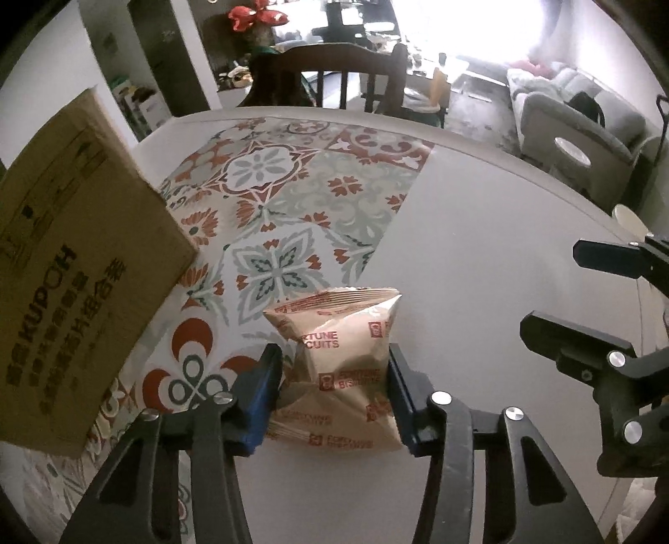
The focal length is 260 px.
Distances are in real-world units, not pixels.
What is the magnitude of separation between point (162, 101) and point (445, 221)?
3.612m

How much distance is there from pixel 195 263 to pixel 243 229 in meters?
0.046

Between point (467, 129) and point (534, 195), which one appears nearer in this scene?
point (534, 195)

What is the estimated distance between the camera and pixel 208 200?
215 mm

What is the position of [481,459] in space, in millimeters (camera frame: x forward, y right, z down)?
(93, 77, 90)

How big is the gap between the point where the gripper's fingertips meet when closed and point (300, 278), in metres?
0.052

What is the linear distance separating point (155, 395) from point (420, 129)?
339 mm

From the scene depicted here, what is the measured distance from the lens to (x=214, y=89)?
1700mm

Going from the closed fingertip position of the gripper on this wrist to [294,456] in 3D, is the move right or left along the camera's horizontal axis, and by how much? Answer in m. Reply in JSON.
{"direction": "left", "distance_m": 0.018}

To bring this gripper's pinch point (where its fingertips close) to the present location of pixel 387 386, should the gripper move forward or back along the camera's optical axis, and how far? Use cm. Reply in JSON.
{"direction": "back", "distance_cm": 3.2}

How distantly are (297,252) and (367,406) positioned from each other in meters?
0.109

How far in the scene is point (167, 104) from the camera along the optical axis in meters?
2.118

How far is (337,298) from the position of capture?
4.65 inches

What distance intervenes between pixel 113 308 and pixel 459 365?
0.694 ft

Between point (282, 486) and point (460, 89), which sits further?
point (460, 89)

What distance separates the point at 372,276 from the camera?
6.04 inches

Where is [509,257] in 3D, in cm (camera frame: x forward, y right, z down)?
(14.8, 12.5, -1.9)

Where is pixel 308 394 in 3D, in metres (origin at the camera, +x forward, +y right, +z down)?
(0.091, -0.009, 0.042)

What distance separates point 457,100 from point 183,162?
264.5 centimetres

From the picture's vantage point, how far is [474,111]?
1673mm

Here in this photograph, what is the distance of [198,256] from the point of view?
181 millimetres

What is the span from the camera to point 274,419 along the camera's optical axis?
9.3 cm

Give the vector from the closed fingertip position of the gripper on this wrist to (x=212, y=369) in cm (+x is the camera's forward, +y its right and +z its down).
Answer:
(0.5, -7.1, 1.6)

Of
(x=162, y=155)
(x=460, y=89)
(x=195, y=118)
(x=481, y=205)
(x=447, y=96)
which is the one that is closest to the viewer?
(x=481, y=205)

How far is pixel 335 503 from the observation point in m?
0.093

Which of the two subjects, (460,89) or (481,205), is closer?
(481,205)

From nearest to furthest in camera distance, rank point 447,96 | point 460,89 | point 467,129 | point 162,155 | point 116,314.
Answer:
1. point 116,314
2. point 162,155
3. point 447,96
4. point 467,129
5. point 460,89
